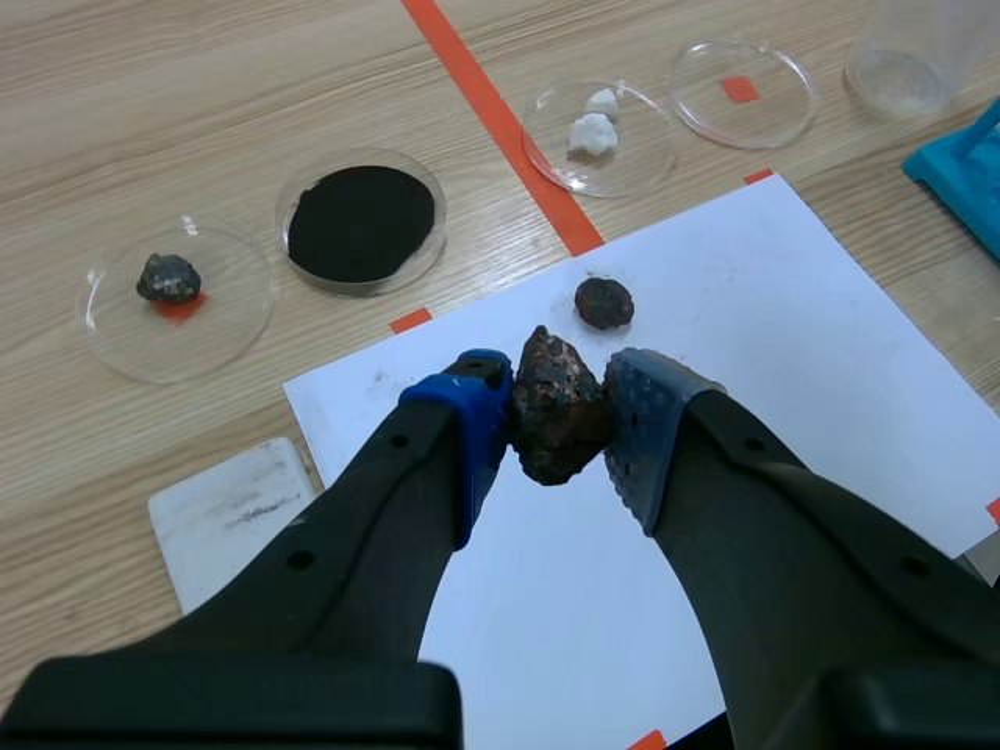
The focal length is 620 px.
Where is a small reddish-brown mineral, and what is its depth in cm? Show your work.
Pixel: (564, 421)
Opposite edges: (513, 431), (592, 375)
Span in the image = √((592 − 513)² + (431 − 375)²) = 97 px
Physical span ≈ 2.1 cm
Distance from the camera = focal length × physical span ÷ span in the image = 620 × 2.1 ÷ 97 = 13.4 cm
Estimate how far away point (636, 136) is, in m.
0.36
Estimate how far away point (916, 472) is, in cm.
27.7
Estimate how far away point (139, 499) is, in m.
0.26
